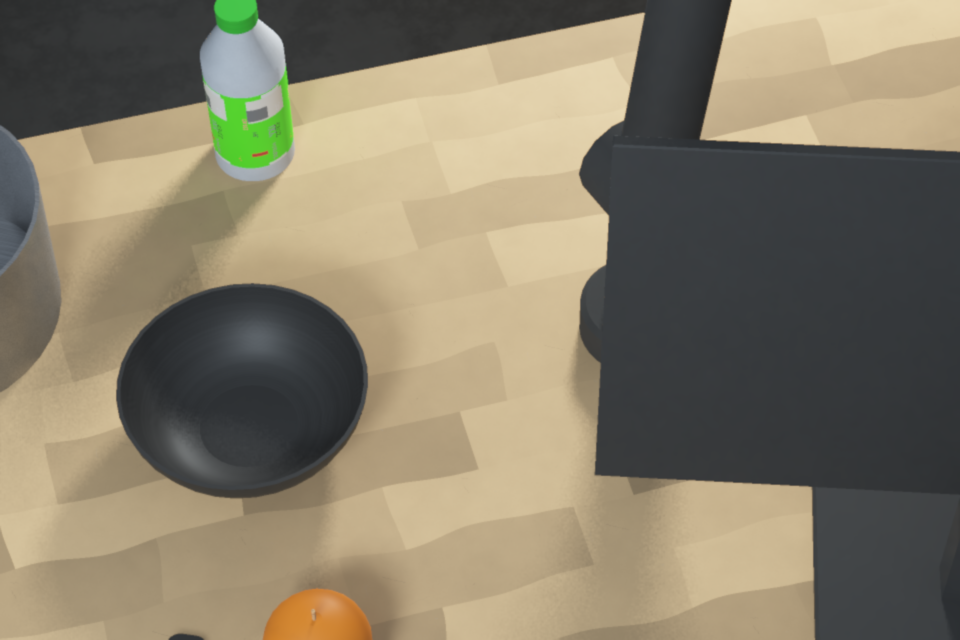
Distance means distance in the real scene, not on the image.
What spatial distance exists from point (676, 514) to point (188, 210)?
0.444m

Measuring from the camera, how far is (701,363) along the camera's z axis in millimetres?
1358

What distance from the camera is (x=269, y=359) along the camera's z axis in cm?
162.7

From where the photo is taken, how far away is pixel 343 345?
5.234 ft

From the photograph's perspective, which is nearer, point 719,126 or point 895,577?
point 895,577

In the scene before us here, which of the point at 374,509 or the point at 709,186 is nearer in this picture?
the point at 709,186

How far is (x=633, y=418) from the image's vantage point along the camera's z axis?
55.46 inches

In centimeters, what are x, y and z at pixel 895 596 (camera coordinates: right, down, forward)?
(27.3, 18.2, 150.7)

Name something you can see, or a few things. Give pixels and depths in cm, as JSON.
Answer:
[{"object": "bowl", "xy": [242, 389], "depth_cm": 161.9}]

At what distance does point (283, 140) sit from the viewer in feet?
5.646

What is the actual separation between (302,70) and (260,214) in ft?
4.313

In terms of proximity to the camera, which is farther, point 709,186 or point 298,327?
point 298,327

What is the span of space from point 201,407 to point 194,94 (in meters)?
1.432

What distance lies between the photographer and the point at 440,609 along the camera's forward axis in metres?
1.516

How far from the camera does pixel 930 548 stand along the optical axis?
1.529 metres

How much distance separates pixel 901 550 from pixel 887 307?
11.10 inches

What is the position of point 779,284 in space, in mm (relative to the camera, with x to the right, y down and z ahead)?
(169, -20, 1292)

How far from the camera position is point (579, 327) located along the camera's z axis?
1.644m
